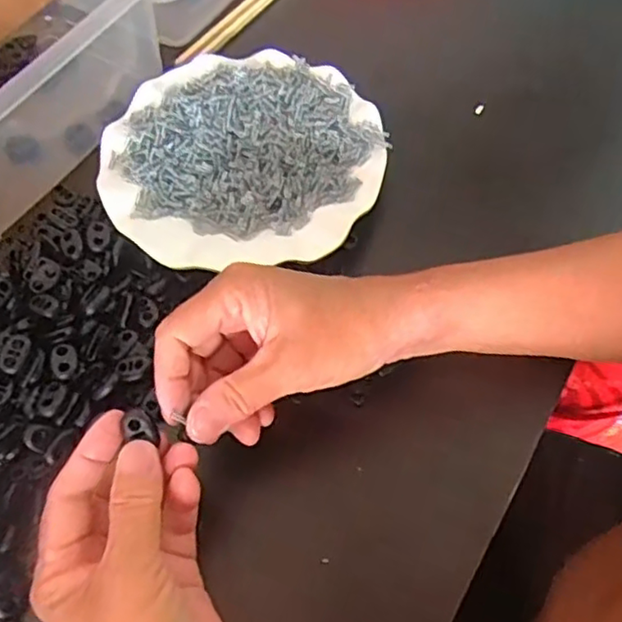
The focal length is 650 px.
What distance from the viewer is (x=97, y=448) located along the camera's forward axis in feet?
0.95

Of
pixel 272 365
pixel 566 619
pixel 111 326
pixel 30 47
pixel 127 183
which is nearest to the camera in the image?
pixel 272 365

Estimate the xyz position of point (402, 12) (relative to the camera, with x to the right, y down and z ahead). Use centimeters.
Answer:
(7.6, -24.8, 53.6)

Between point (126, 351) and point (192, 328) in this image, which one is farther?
point (126, 351)

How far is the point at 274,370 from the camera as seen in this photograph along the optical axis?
290mm

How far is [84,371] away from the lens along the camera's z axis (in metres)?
0.36

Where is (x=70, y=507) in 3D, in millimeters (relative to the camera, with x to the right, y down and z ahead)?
(-106, 86, 283)

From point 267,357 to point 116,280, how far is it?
0.488ft

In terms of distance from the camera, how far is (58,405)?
345 mm

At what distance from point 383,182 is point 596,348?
16.6 centimetres

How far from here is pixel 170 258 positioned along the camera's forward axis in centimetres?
39.5

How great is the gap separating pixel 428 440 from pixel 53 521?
0.20 m

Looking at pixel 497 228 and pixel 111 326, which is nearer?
pixel 111 326

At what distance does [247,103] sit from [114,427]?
0.25m

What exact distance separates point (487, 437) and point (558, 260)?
0.10m

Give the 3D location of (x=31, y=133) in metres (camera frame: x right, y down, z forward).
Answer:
(-0.198, -0.126, 0.457)

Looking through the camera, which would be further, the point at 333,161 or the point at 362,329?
the point at 333,161

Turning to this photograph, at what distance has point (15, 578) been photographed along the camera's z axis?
31.6 centimetres

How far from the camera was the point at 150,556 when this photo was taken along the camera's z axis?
10.19 inches

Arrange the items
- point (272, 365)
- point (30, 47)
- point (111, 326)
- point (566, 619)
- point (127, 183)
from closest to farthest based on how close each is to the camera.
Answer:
point (272, 365) → point (566, 619) → point (111, 326) → point (127, 183) → point (30, 47)

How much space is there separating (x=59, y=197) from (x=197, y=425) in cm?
22.4

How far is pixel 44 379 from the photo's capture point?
0.35 meters

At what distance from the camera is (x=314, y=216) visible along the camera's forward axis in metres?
0.41
